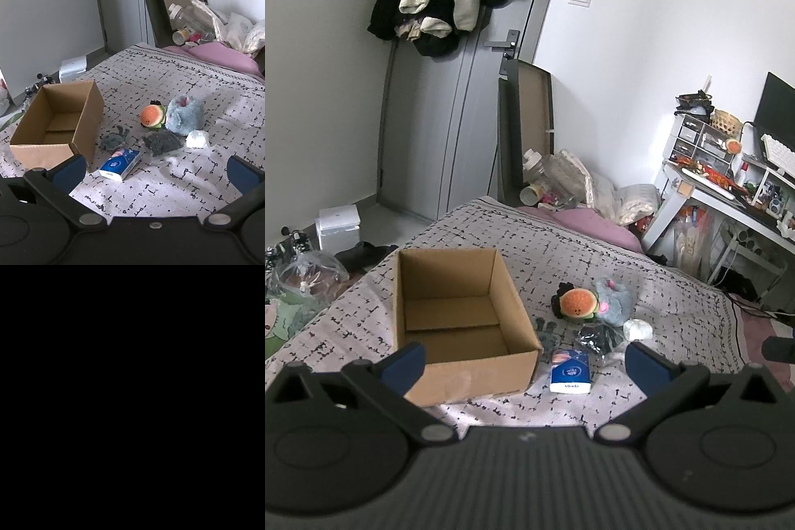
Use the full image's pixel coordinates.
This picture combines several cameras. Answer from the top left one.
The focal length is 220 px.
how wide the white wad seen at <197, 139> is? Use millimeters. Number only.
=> 45
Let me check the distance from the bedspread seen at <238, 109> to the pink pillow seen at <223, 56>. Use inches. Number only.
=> 11.2
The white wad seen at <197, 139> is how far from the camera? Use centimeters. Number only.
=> 41.8
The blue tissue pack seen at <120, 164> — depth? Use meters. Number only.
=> 0.388
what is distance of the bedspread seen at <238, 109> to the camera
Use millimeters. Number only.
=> 515
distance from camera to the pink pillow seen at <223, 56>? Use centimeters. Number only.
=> 73.3
